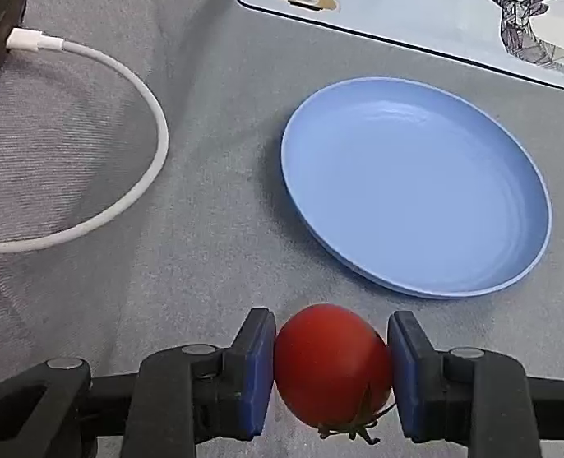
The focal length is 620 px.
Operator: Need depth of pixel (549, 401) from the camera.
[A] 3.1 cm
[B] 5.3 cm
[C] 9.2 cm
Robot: [C]
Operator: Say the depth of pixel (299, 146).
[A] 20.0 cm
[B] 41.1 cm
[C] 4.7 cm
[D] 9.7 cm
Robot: [B]
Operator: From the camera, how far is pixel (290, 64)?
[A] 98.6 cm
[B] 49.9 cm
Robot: [B]
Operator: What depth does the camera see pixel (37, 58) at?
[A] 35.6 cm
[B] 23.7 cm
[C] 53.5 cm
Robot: [B]
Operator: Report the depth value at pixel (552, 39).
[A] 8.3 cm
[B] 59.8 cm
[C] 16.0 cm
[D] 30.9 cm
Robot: [B]
